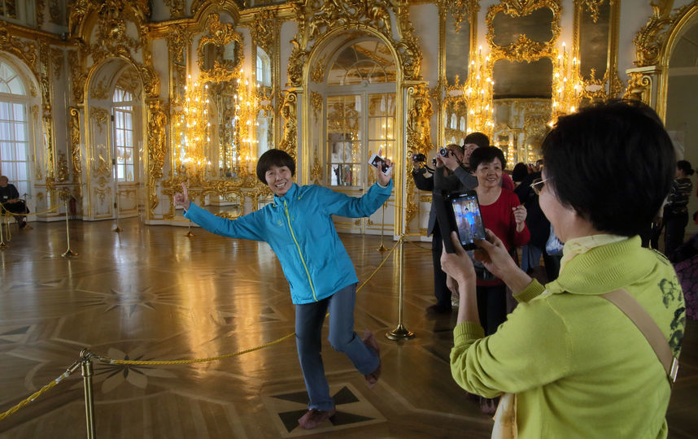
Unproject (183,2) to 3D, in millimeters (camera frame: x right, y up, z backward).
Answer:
(-3840, 5047, -11977)

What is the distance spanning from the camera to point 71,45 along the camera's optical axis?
13.4 meters

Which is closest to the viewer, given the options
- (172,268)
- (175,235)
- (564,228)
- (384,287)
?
(564,228)

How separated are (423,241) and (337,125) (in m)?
3.18

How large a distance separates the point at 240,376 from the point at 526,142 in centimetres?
749

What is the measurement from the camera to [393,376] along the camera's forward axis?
365 centimetres

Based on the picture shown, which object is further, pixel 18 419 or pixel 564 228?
pixel 18 419

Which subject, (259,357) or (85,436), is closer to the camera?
(85,436)

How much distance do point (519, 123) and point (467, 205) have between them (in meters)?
8.49

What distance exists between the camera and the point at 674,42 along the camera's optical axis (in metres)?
8.54

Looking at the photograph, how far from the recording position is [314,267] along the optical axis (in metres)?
2.80

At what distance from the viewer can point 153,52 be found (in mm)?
12453

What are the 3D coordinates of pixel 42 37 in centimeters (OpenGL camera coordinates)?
(-771, 458, -1300)

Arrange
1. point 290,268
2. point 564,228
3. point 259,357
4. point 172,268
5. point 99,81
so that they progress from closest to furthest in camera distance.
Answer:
point 564,228 → point 290,268 → point 259,357 → point 172,268 → point 99,81

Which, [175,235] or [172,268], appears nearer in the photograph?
[172,268]

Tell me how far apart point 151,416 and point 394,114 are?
28.1ft

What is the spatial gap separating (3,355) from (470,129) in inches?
317

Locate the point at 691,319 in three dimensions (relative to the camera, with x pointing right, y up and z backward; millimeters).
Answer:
(3191, -927, -4805)

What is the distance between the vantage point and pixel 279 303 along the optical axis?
219 inches

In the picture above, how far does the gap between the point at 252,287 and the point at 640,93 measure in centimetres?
720

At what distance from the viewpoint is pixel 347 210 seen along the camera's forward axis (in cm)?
295

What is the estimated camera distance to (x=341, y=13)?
1010cm

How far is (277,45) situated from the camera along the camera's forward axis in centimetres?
1123
